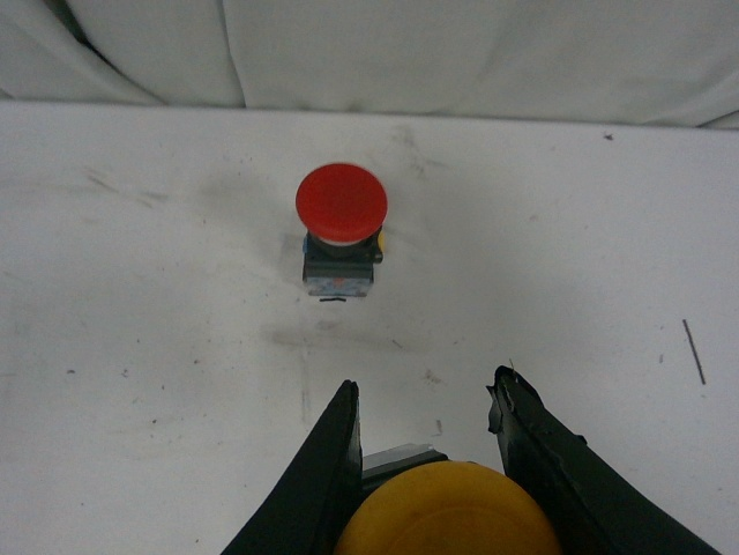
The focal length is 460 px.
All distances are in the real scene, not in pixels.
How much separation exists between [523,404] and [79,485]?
0.719ft

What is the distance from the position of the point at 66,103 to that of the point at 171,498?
250mm

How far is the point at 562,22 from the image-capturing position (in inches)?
9.29

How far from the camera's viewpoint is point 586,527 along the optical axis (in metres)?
0.06

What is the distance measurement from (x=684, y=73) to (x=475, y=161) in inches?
5.17

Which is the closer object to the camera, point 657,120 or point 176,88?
point 176,88

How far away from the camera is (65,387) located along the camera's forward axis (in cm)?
22.8

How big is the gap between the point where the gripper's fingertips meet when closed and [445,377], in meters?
0.15

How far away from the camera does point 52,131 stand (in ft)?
0.95

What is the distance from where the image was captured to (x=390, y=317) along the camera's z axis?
0.847ft

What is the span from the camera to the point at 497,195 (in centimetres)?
29.8

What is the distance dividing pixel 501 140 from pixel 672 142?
0.429 ft

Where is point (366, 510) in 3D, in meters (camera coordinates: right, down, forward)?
(-0.001, 0.035, 0.070)

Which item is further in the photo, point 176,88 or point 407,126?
point 407,126

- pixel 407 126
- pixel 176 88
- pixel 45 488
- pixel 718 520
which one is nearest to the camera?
pixel 45 488

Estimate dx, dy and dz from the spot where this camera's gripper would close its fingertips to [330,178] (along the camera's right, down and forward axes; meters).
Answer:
(-0.025, -0.069, 0.103)

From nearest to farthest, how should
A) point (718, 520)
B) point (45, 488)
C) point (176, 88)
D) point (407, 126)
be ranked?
1. point (45, 488)
2. point (718, 520)
3. point (176, 88)
4. point (407, 126)

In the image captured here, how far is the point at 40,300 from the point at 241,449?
0.450ft

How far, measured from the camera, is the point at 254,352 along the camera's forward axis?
0.799 ft

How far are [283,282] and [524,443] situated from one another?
0.651ft

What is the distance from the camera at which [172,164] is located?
286mm

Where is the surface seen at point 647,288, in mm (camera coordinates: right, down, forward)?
(171, 3, 282)

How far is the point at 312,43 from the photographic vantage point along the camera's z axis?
0.798ft

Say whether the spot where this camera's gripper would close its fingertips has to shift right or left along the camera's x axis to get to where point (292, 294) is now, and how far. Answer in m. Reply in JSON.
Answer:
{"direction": "left", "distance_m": 0.051}

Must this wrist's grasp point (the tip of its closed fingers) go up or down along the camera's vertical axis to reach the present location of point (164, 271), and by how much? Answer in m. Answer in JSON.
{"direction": "up", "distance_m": 0.029}

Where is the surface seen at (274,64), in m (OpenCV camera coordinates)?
(-0.054, -0.123, 0.257)

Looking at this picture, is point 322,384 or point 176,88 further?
point 176,88
